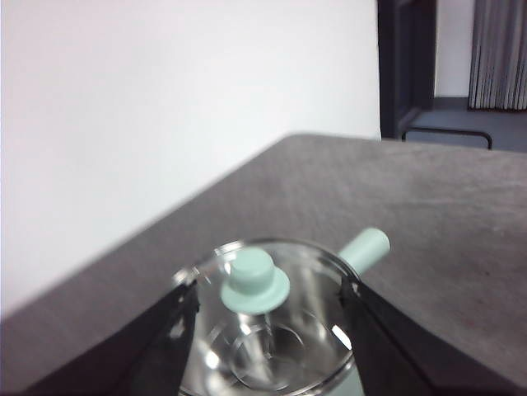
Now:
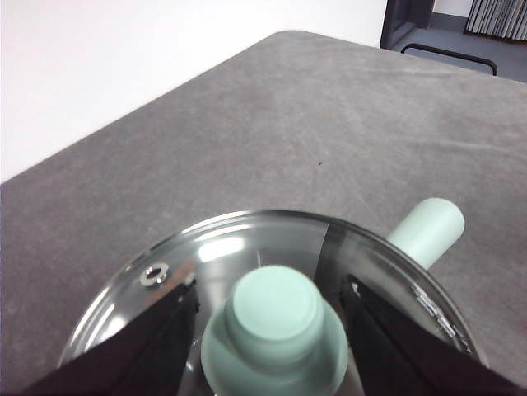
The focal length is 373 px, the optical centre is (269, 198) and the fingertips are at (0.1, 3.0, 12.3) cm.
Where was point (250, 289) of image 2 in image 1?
[240, 256]
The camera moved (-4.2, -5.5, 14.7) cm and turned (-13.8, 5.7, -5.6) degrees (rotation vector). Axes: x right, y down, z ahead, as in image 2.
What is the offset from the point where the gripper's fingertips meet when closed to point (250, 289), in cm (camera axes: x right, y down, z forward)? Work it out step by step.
Match in image 1: (240, 256)
Lens distortion: small
Corrected for the turn = (240, 256) rotated by (13.8, -5.7, 5.6) degrees = (201, 161)
Parallax in y = 161 - 289 = -128 px
Pixels from centre = 161 - 198 = -37 px
Depth = (focal length × move down - pixels from centre × move ahead) / parallax = (373 × (-5.5) - (-37) × 14.7) / (-128) = (-2051.5 - (-543.9)) / (-128) = -1507.6 / (-128) = 11.8 cm
Right of the camera = (x - centre x) × depth / focal length = (250 - 269) × 11.8 / 373 = -0.6 cm
Down from the camera = (y - centre y) × depth / focal length = (289 - 198) × 11.8 / 373 = 2.9 cm
Offset = (right, down, depth) - fingertips = (-0.6, 2.9, 11.8) - (0.1, 3.0, 12.3) = (-0.7, -0.1, -0.5) cm
If I closed now, would that point be between the fingertips? yes
